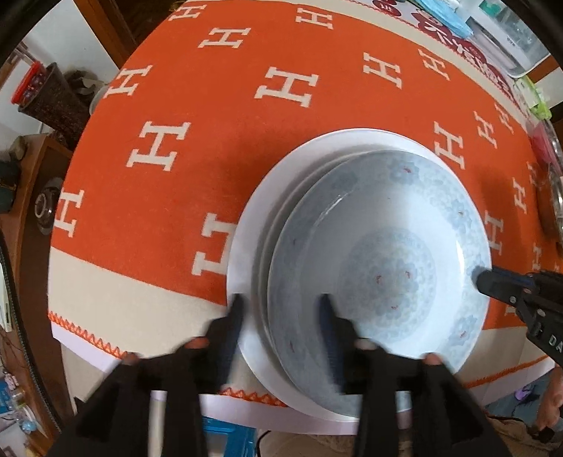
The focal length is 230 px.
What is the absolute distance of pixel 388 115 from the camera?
17.7 cm

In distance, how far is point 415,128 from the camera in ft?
0.58

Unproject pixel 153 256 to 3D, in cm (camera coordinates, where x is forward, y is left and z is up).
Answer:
(14.5, 9.2, -1.9)

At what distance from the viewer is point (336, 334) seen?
0.265ft

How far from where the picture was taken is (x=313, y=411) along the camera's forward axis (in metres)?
0.12

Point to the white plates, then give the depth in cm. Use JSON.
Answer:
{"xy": [250, 229], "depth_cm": 13.5}

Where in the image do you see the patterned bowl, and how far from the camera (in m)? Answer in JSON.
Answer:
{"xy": [380, 274], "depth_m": 0.143}

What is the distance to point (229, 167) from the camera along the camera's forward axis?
0.519ft

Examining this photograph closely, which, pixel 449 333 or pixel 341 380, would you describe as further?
pixel 449 333

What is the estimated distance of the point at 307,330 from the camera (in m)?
0.13

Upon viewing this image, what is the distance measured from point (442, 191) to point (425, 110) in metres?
0.12

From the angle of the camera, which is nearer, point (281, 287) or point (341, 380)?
point (341, 380)

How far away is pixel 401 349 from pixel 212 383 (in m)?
0.14

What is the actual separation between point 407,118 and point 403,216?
0.11 meters

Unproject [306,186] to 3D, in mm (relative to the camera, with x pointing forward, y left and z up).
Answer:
(144, -16, 27)

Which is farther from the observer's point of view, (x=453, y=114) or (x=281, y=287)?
(x=453, y=114)

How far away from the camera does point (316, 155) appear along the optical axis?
0.475 ft

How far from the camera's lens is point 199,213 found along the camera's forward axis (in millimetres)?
152

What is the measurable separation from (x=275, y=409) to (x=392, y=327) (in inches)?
4.30
